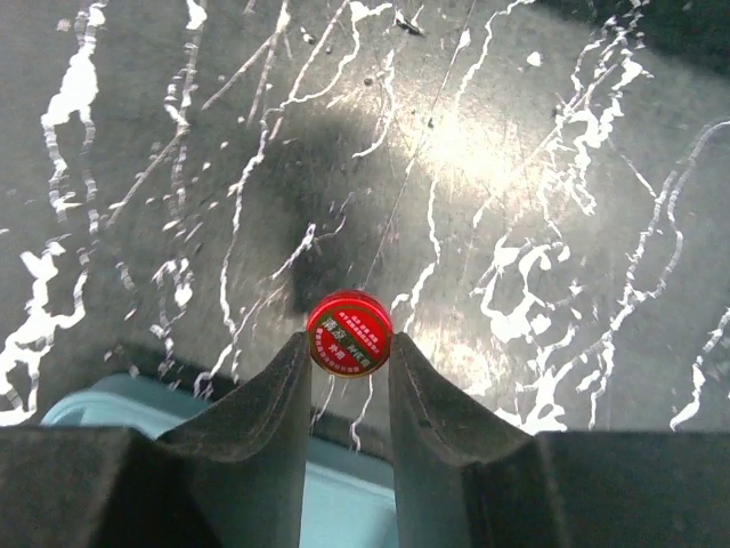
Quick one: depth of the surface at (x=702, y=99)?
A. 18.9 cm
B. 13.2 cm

A.

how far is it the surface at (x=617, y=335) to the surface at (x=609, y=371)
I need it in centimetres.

1.7 cm

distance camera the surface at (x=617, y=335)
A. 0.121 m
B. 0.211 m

B.

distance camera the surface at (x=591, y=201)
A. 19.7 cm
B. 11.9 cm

A.

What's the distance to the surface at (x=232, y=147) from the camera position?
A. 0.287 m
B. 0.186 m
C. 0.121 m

B.

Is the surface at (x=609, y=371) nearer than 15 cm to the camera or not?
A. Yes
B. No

B.

